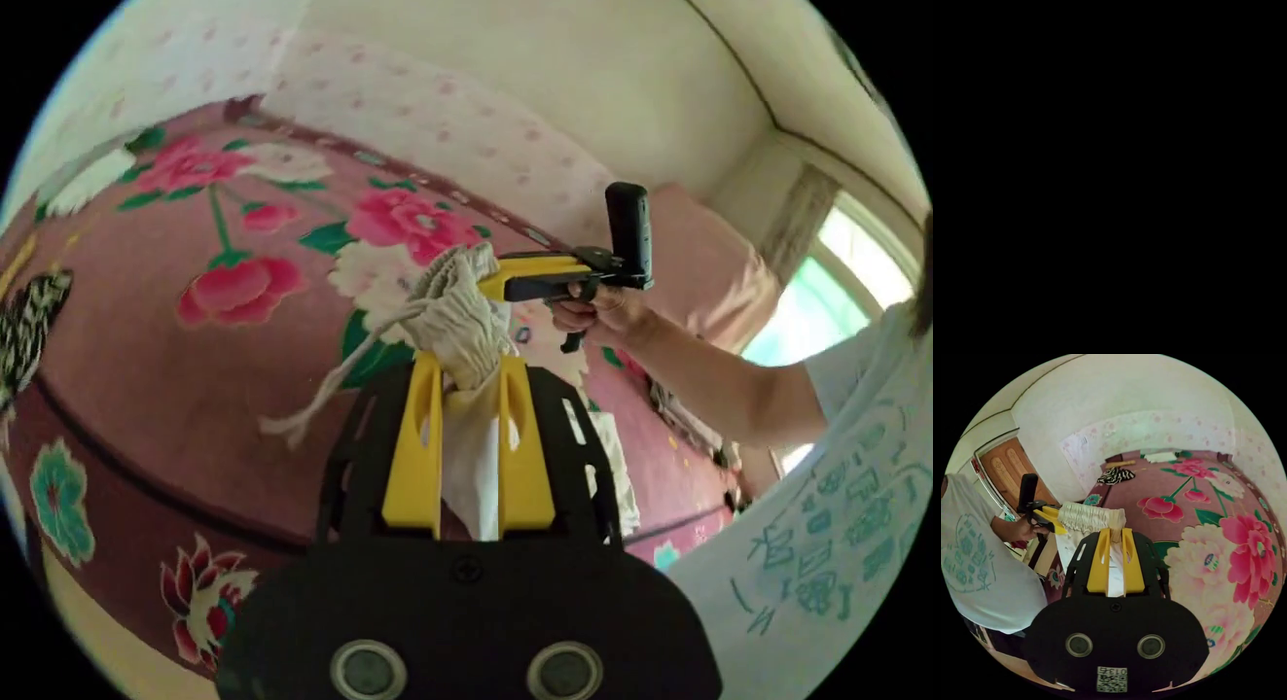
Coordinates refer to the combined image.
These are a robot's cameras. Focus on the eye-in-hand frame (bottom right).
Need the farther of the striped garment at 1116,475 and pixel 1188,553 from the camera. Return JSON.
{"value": "striped garment at 1116,475"}

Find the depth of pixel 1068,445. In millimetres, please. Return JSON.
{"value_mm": 1178}

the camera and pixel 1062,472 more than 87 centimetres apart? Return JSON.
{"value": true}

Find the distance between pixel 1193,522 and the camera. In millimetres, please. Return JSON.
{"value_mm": 445}

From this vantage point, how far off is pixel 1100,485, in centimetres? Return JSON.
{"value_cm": 96.4}

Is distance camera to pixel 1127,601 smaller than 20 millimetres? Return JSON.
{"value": false}

